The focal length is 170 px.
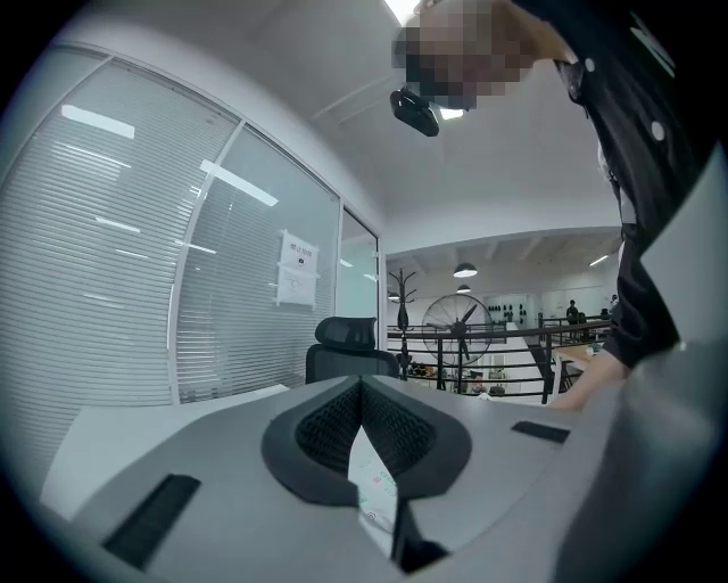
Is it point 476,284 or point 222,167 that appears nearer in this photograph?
point 222,167

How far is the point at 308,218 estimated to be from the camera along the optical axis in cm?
122.4

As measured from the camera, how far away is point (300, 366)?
1059 mm

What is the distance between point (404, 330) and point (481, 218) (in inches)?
68.53

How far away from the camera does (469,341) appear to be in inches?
62.16

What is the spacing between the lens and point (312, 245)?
4.074ft

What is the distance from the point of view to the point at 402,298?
1920mm

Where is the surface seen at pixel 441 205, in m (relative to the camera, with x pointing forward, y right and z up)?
(2.134, 1.146, 1.214)

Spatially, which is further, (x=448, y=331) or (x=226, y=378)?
(x=448, y=331)

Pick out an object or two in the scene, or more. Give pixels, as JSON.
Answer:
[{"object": "black railing", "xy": [499, 347]}]

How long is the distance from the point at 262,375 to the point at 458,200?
2.83 metres

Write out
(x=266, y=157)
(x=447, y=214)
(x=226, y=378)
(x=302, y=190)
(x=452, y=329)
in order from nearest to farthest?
(x=226, y=378), (x=266, y=157), (x=302, y=190), (x=452, y=329), (x=447, y=214)

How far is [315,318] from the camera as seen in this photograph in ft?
4.01

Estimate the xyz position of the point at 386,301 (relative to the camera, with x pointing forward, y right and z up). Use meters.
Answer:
(2.294, 0.349, -0.128)

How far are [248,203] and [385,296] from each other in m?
1.86

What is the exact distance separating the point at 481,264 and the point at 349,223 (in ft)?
15.02

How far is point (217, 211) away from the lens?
2.203ft

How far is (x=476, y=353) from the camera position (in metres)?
1.52
